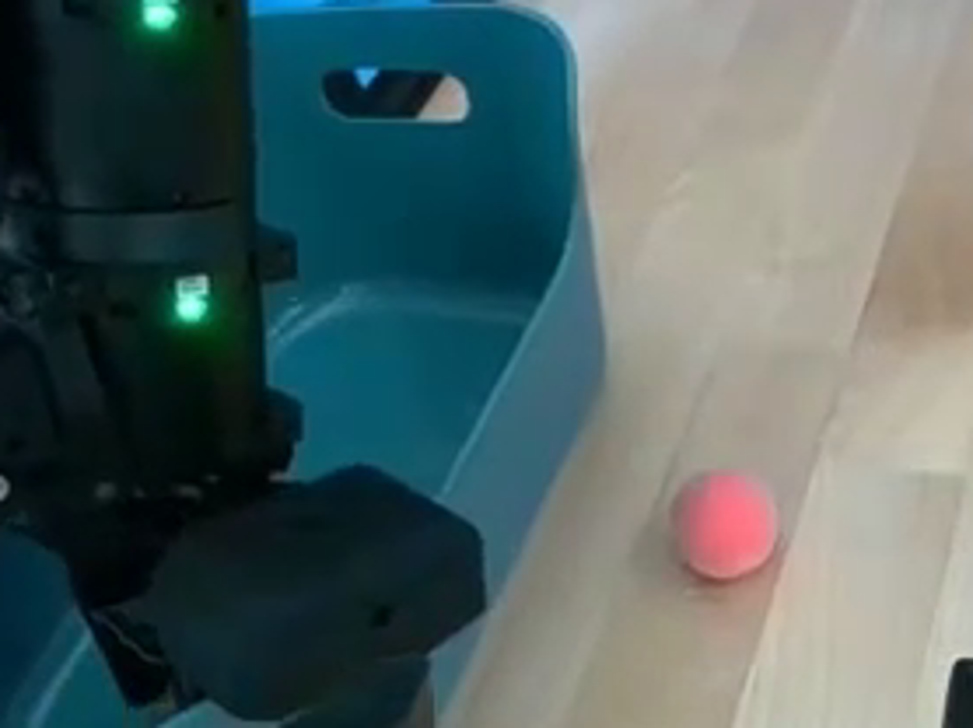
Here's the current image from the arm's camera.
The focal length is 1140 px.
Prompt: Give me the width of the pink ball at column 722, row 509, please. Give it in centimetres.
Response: 3.0

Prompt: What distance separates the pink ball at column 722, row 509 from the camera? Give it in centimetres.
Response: 34.1

